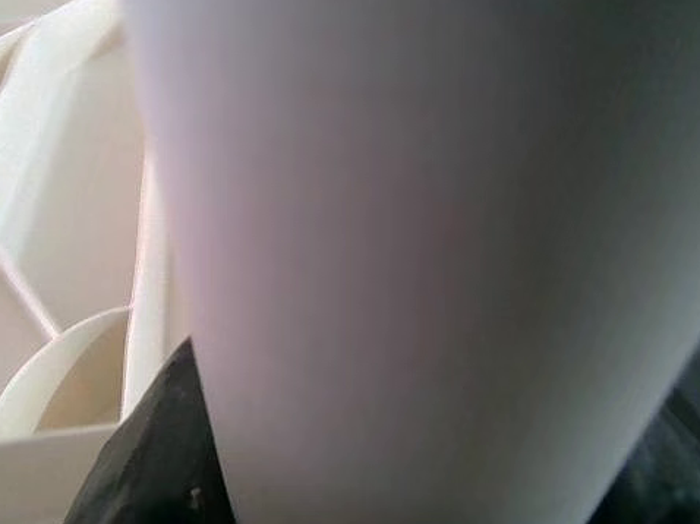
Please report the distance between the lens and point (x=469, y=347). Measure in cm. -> Its depth is about 5.5 centimetres.
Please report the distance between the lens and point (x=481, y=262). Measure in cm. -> Its depth is about 5.1 centimetres.
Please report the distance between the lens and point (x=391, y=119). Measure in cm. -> Its depth is about 4.6 centimetres.
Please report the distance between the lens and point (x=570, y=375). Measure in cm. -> Its depth is about 5.7 centimetres.
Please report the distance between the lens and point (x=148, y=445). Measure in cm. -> Its depth is about 6.1 centimetres.
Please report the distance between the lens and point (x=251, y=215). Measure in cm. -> Its depth is about 5.3 centimetres.
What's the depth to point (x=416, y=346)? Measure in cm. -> I'd estimate 5.5 centimetres.
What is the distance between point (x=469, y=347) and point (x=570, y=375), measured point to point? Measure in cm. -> ~1.0 centimetres
